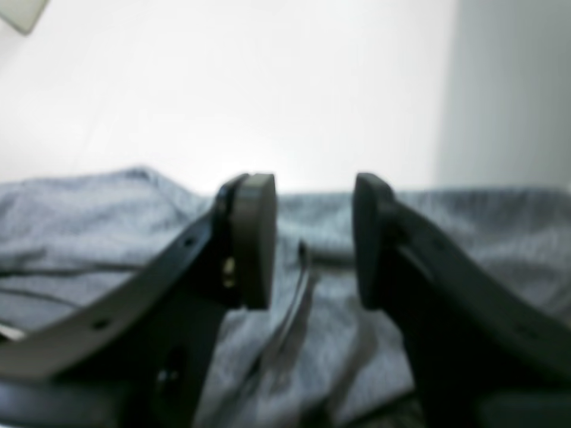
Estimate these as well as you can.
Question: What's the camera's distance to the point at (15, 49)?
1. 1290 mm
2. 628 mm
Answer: 2.

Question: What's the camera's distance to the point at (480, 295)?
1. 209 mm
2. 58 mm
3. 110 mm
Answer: 2.

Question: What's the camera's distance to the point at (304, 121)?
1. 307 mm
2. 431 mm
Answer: 1.

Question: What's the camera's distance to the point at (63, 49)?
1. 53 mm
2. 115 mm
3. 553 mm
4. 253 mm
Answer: 3.

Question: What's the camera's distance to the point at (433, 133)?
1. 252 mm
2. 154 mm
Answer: 1.

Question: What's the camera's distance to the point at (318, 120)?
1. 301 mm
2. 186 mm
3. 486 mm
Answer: 1.

